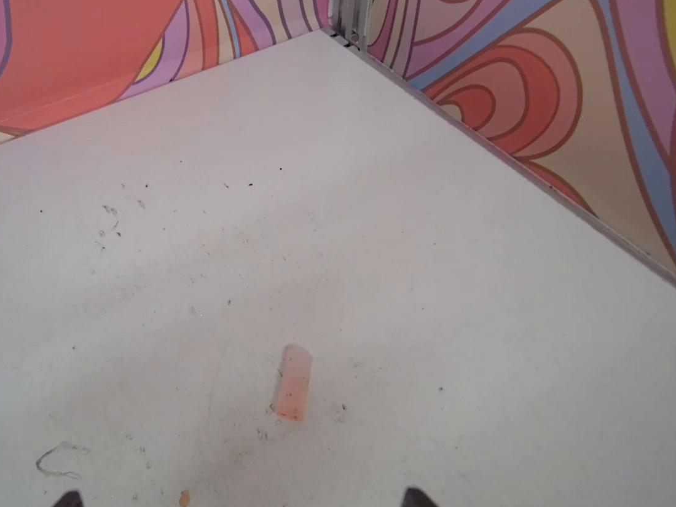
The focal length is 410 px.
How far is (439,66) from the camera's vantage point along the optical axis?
491 mm

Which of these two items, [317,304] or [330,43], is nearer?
[317,304]

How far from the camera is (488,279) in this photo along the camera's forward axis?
304mm

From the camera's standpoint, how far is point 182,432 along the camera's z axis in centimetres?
21.6

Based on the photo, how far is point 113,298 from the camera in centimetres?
26.4

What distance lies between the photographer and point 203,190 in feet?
1.110

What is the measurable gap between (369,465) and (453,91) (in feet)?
1.269

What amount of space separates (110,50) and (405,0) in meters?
0.326

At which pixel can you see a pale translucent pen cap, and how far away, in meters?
[294, 381], 0.239 meters

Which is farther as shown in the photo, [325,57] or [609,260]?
[325,57]

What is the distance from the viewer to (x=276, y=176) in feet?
1.160

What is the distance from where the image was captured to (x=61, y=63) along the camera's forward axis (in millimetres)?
389

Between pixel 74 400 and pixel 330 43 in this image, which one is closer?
pixel 74 400

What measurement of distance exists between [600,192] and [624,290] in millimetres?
123

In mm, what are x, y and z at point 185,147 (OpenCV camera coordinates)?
(-144, -94, 370)

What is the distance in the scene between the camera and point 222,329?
25.9 centimetres

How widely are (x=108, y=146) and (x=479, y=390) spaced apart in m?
0.361

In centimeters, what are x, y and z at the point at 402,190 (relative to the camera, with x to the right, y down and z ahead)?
(4.6, -4.6, 35.2)
